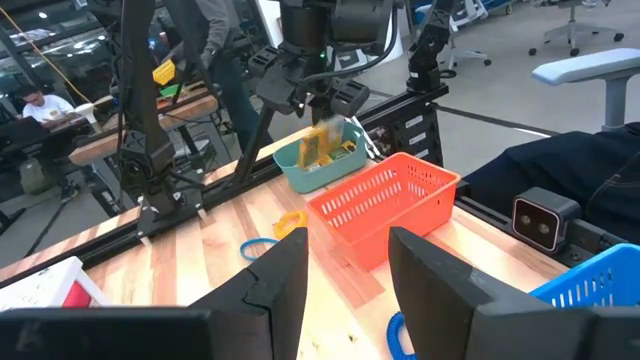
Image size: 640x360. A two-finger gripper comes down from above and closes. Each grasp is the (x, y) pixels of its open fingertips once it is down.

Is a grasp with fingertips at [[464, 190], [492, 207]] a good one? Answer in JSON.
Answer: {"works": false, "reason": "slips"}

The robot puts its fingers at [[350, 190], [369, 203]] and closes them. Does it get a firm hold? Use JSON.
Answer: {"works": true}

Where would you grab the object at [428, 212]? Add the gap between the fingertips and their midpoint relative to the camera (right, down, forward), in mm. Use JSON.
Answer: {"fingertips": [[387, 229], [408, 252]], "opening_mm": 45, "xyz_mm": [81, 62, 349]}

